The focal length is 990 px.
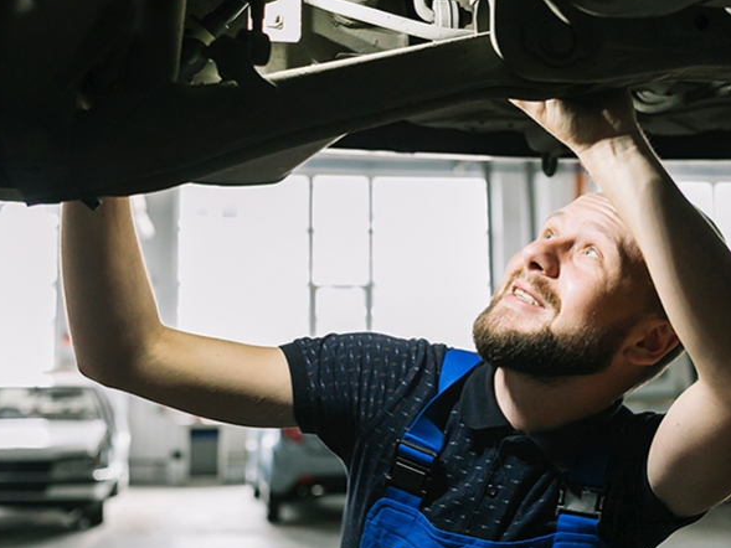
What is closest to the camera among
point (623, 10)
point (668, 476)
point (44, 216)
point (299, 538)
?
point (623, 10)

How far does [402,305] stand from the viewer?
10.6 meters

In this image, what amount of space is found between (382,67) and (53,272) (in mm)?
9642

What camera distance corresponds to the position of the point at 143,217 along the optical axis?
31.2ft

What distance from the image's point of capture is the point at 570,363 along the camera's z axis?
1.40m

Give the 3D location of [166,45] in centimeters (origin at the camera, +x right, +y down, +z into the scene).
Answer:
(-23, -27, 116)

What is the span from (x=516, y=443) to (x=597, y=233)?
34 centimetres

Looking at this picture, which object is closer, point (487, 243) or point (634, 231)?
point (634, 231)

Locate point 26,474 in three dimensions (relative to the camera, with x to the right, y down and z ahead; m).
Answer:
(-2.16, 1.28, 6.58)

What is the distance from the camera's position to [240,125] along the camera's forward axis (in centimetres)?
112

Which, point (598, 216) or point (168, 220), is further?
point (168, 220)

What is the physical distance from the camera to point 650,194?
117 cm

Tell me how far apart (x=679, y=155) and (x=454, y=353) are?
72 cm

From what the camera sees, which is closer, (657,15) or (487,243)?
(657,15)

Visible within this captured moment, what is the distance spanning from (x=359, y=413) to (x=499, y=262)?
30.2 feet

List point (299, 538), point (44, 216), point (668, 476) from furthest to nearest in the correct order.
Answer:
point (44, 216) → point (299, 538) → point (668, 476)

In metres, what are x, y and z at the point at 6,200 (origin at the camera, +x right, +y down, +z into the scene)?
(-0.49, -0.10, 1.39)

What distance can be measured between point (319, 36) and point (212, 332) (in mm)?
8558

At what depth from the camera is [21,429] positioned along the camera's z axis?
6.86 m

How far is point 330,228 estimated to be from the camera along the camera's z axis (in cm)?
1075

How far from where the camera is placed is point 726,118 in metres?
1.89

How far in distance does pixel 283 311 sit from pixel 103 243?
9.23 metres

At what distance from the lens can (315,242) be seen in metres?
10.7
